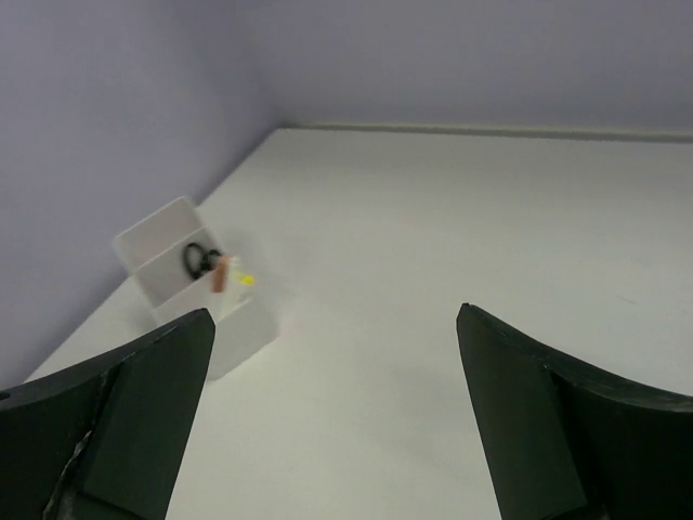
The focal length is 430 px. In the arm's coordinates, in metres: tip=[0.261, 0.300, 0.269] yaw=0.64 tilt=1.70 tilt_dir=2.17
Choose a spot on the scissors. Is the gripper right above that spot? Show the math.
Scissors: pixel (198, 260)
Spot straight below the gripper: below the picture
Gap right in the picture: about -0.224 m
Gap up in the picture: about 0.264 m
Picture right, in the arm's axes = (cos(yaw), sin(yaw)) = (cos(0.64), sin(0.64)) = (0.802, 0.597)
Picture up, in the arm's axes = (-sin(yaw), cos(yaw)) = (-0.597, 0.802)
Move = gap right * picture right + gap up * picture up = -0.224 * (0.802, 0.597) + 0.264 * (-0.597, 0.802) = (-0.337, 0.078) m
Goal = tip + move = (0.261, 0.300) + (-0.337, 0.078) = (-0.076, 0.378) m
Length of the move = sqrt((-0.337)^2 + 0.078^2) = 0.346 m
Lined up (within 0.02 m)? 0.346 >= 0.02, so no
